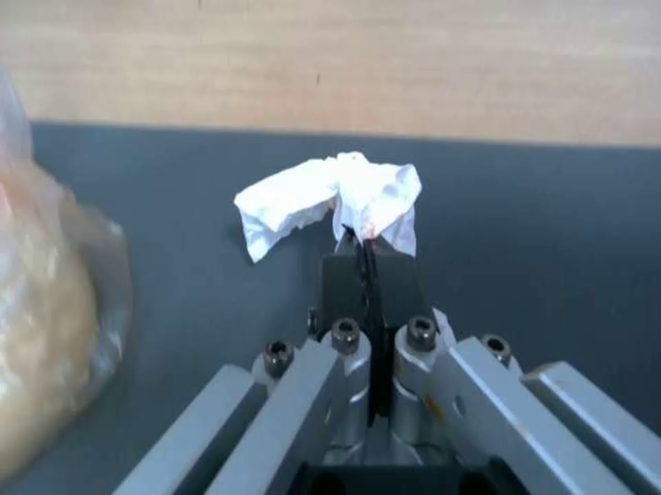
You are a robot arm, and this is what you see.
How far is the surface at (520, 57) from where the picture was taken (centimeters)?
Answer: 24.7 cm.
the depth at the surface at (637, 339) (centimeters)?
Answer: 14.7 cm.
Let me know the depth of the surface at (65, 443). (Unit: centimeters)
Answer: 11.3 cm.
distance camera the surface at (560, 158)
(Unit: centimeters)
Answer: 19.7 cm.
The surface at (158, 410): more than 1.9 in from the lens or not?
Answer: Yes.
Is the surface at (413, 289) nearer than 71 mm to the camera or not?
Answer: No.
